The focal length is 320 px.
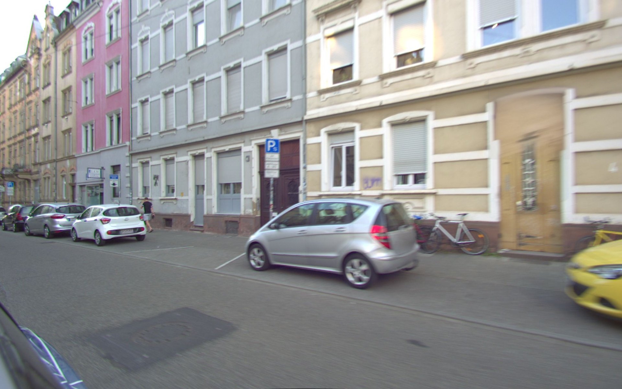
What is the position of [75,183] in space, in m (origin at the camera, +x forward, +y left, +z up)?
(25.75, 18.40, 0.72)

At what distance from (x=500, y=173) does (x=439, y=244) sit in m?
2.31

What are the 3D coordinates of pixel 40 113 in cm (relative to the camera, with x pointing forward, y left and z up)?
(3085, 2542, 740)

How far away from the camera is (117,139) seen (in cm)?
2135

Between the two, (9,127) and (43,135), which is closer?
(43,135)

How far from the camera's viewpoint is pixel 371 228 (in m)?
5.54

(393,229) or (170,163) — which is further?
(170,163)

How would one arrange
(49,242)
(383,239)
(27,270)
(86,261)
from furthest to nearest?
(49,242), (86,261), (27,270), (383,239)

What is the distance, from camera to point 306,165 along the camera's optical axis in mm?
11850

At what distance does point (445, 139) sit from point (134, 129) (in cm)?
1811

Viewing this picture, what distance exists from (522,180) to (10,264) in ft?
44.0

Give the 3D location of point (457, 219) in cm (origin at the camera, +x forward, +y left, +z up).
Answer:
(887, -415, -70)

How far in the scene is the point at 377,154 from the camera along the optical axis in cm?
1023

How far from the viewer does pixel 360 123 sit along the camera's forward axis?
34.7ft

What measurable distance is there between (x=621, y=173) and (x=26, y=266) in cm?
1417

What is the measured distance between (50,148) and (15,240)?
18.6 meters

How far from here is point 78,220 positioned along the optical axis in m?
13.1

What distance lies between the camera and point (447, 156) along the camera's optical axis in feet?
29.5

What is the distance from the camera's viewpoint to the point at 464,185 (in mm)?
8730

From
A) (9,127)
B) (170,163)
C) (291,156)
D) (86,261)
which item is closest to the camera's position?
(86,261)

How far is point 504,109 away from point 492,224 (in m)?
2.93

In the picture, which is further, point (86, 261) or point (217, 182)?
point (217, 182)

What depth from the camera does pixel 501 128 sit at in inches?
330
